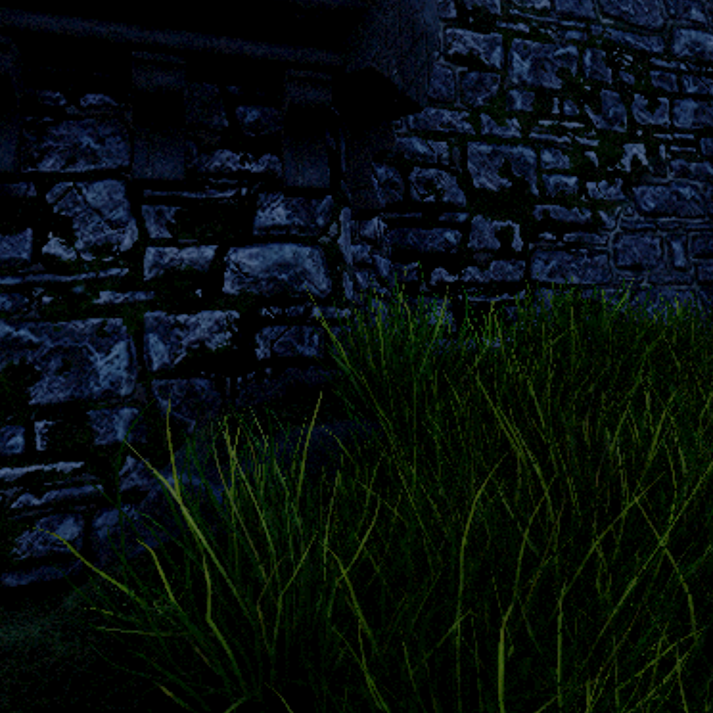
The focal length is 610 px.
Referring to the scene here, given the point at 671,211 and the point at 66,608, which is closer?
the point at 66,608

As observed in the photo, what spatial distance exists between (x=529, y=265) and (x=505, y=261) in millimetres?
384

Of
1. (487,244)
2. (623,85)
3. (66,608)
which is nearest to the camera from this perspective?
(66,608)

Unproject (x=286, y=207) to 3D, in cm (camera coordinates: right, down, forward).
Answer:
(-51, -113, 456)

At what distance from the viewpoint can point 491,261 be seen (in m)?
8.00

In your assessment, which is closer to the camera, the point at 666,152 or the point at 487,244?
the point at 487,244

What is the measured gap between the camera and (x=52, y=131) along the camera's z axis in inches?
166

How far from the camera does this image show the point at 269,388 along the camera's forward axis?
4.50 meters

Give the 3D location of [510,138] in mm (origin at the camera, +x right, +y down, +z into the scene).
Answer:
(2178, -3079, 8130)

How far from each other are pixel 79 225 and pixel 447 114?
536cm

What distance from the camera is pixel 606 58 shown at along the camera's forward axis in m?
8.59

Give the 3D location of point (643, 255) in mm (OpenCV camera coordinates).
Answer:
(4275, -1502, 8595)

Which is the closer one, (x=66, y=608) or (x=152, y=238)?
(x=66, y=608)

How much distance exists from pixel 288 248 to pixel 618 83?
6979 mm

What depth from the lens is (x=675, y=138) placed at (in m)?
8.84

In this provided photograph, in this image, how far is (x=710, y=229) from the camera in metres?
8.92

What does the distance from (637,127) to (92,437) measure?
333 inches

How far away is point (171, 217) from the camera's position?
4372 millimetres

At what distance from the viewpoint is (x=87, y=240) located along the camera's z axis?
4.24 meters

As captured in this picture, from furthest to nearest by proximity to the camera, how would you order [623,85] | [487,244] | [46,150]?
[623,85]
[487,244]
[46,150]

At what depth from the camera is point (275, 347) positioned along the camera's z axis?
178 inches

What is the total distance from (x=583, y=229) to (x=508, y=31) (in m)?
3.09

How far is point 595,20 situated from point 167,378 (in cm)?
841
